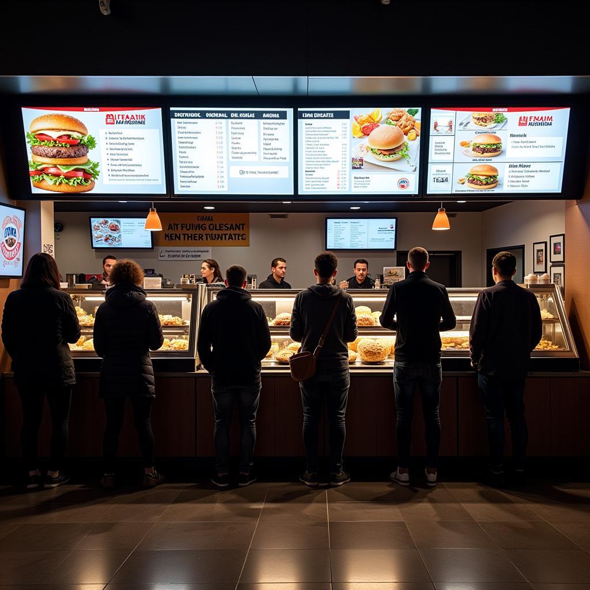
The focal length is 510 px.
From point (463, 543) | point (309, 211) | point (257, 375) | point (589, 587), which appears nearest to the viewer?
point (589, 587)

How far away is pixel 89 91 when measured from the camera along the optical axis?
4438 mm

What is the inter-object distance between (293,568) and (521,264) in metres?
7.07

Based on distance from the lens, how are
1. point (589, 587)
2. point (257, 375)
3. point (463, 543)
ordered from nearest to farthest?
point (589, 587), point (463, 543), point (257, 375)

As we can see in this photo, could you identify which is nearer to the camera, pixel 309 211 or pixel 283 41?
pixel 283 41

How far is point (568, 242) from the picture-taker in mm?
5020

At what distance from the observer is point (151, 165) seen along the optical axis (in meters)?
4.61

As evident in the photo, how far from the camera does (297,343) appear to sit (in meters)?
4.90

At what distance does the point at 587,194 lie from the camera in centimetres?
468

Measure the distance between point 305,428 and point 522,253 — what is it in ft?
19.7

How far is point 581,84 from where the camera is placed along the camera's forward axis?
4.32 m

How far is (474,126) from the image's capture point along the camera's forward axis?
15.0 ft

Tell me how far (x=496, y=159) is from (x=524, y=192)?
1.34ft

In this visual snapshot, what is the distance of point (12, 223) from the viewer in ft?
15.3

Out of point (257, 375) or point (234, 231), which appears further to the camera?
point (234, 231)

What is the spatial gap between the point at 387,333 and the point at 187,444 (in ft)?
6.80

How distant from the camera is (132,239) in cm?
1009

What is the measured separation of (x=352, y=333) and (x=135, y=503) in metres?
2.13

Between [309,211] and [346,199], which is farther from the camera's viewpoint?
[309,211]

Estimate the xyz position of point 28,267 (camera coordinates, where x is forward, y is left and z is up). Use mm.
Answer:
(4180, 2194, 225)

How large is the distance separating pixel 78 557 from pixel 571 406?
4016mm

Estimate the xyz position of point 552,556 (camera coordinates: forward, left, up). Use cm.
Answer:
(300, -152, -155)

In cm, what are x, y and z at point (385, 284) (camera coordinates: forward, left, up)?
(516, -92, 11)
